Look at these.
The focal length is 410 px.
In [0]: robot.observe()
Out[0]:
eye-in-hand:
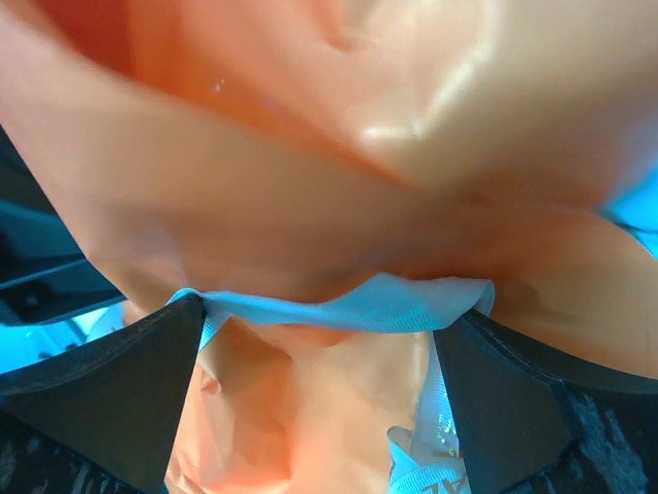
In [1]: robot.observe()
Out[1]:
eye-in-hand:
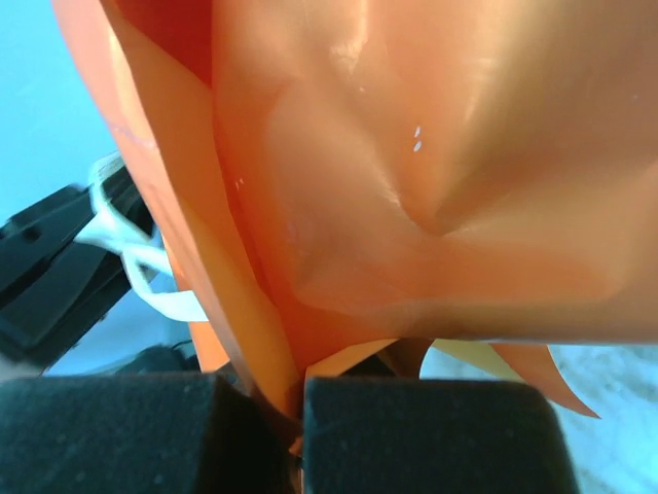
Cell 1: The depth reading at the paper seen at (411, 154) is 3 inches.
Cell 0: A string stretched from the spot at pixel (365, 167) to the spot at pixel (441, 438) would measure 4 inches.
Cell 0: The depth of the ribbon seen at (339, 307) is 5 inches.
